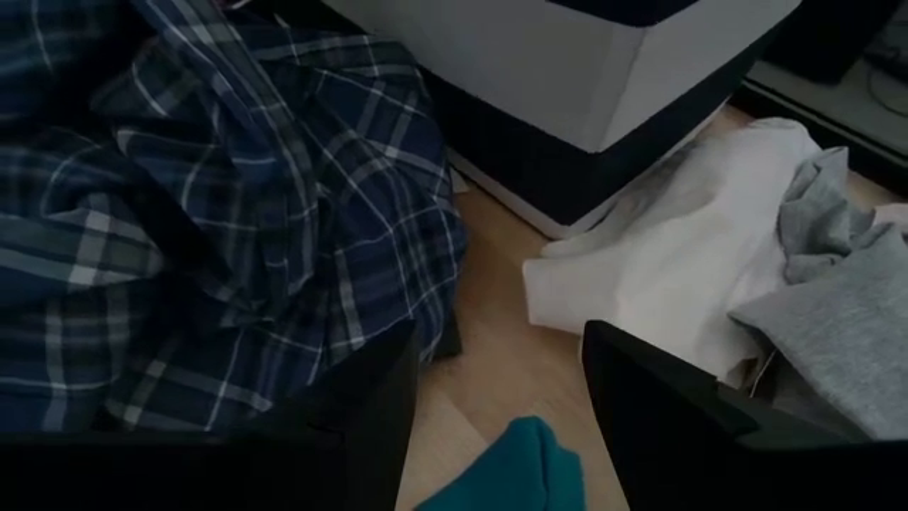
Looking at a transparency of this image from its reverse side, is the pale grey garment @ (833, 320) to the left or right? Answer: left
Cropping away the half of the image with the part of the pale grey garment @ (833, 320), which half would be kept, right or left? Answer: left
